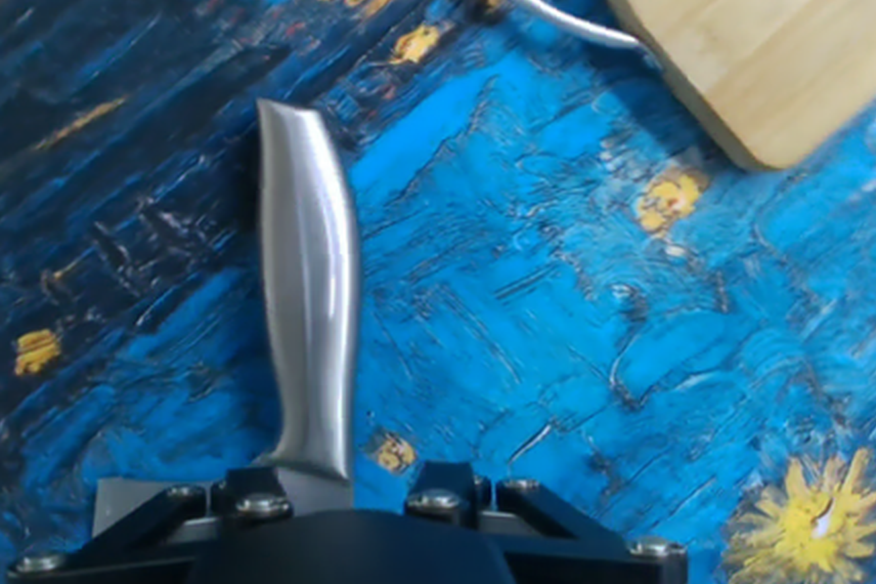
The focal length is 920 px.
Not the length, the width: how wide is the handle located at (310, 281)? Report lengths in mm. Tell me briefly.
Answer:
Width-wise, the handle located at (310, 281) comes in at 30 millimetres.
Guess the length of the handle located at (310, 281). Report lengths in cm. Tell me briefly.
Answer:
The true length of the handle located at (310, 281), not its pixel size, is 11 centimetres.
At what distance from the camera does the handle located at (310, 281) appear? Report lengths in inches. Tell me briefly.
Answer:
The distance from the camera to the handle located at (310, 281) is 11 inches.
